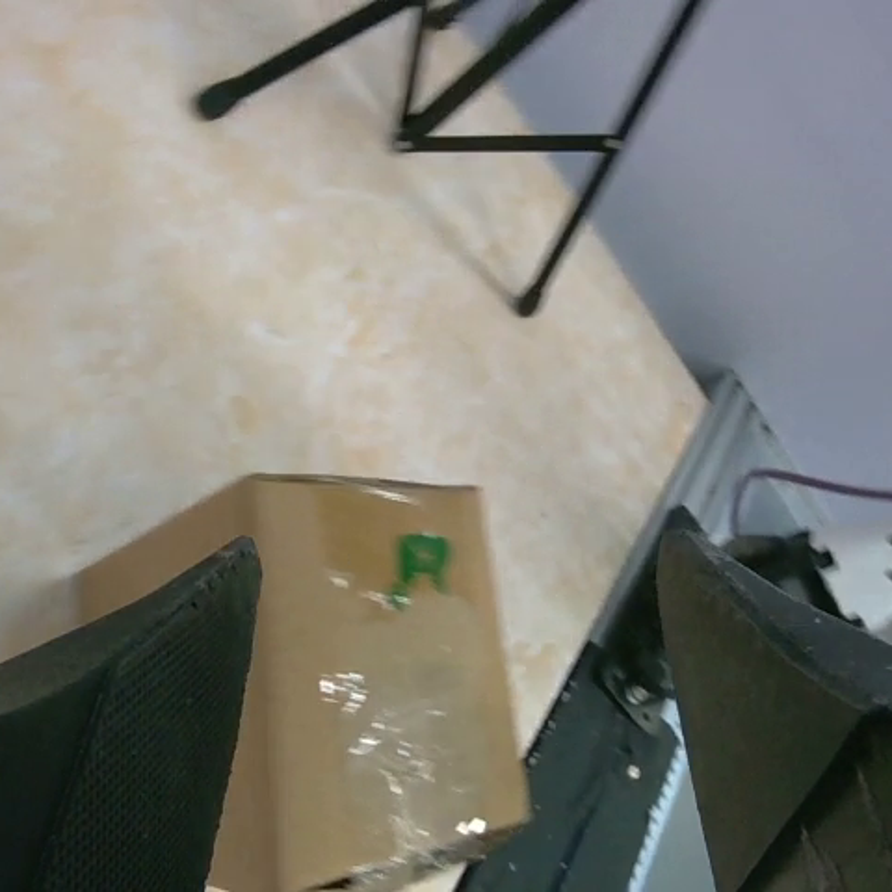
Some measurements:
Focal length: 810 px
### gripper to the box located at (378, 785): go left or go right? Reply in plain English.
It's left for the box.

